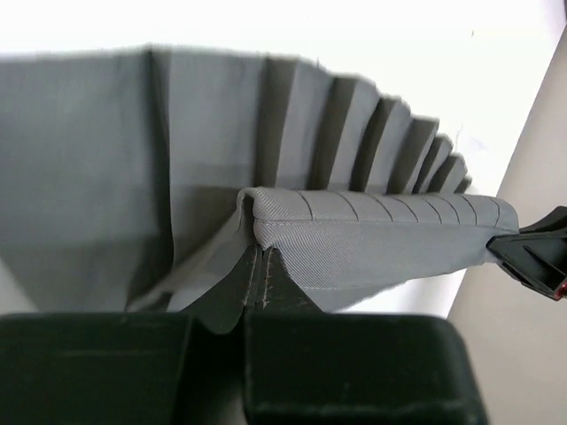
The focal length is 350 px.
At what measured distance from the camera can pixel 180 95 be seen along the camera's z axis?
160 mm

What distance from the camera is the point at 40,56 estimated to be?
12.6cm

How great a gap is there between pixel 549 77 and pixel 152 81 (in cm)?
78.6

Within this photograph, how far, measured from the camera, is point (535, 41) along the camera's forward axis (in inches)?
20.58

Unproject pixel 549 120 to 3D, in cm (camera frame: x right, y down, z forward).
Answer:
(52.2, -18.2, 65.8)

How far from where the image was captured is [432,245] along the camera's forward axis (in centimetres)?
28.5

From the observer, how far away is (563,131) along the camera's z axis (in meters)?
0.65

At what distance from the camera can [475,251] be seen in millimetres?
366

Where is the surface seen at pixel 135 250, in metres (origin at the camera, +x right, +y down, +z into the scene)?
(-0.071, 0.017, 0.175)

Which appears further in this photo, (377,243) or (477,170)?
(477,170)

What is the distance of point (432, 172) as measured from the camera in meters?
0.36

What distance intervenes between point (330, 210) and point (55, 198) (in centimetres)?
12.6

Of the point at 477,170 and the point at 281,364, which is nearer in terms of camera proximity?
the point at 281,364

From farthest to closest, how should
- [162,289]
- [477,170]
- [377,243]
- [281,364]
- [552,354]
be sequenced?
[552,354] > [477,170] > [377,243] > [162,289] > [281,364]

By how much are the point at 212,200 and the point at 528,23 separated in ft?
1.78

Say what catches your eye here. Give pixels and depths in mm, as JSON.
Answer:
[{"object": "waistband", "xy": [371, 230], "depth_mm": 210}]

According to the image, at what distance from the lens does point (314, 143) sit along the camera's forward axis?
233 mm

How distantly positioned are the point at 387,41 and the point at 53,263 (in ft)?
0.89
